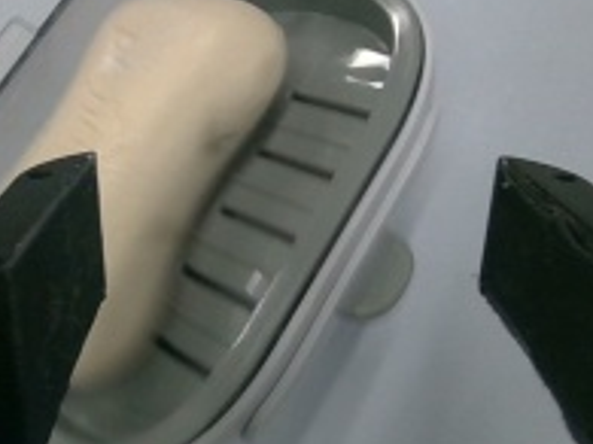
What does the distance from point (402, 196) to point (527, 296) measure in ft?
0.33

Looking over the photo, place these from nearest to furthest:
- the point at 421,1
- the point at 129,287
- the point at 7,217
the point at 7,217 < the point at 129,287 < the point at 421,1

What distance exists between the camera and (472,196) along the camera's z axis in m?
0.20

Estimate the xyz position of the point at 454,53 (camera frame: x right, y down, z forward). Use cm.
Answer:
(4.9, -5.3, 20.9)

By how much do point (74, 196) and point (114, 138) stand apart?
0.217ft

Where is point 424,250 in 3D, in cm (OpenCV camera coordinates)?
(3.7, 0.8, 19.5)

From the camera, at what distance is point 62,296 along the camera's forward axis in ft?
0.29

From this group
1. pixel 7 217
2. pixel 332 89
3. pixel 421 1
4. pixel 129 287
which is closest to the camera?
pixel 7 217

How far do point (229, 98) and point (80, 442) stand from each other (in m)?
0.09

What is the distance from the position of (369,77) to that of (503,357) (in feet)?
0.28

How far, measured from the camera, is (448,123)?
204 mm

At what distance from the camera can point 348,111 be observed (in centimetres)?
17.6

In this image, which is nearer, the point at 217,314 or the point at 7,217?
the point at 7,217

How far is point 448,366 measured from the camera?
0.19 meters

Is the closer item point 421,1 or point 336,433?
point 336,433

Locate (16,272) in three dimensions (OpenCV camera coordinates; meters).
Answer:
(-0.032, 0.006, 0.074)

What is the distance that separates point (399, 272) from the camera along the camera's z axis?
19.3cm

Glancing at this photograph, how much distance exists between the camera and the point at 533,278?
0.10 metres

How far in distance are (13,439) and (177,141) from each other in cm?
9.2

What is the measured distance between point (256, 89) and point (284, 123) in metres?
0.01

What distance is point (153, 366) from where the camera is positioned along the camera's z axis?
0.16 metres

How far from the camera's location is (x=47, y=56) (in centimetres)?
19.8

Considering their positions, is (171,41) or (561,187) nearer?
(561,187)
